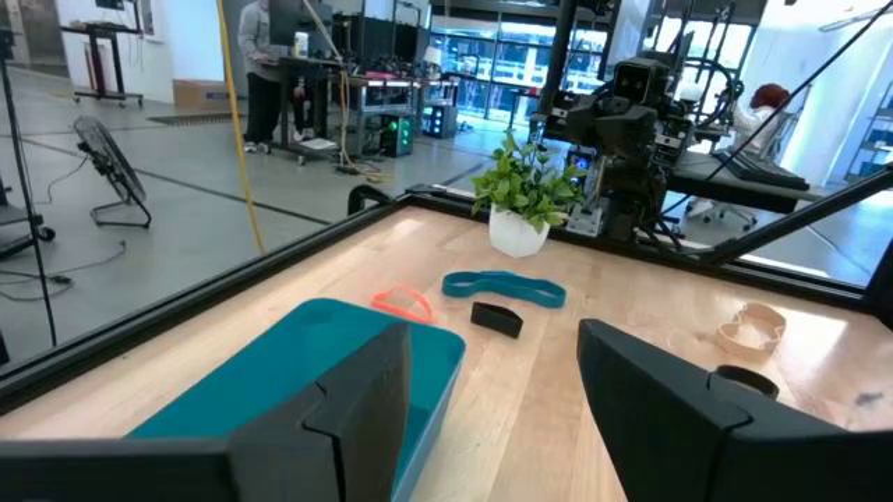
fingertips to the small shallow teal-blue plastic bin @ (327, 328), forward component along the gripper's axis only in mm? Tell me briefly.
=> 204 millimetres from the fingertips.
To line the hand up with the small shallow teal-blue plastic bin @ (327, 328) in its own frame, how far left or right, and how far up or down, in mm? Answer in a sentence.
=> The gripper should go 104 millimetres to the left and 112 millimetres down.
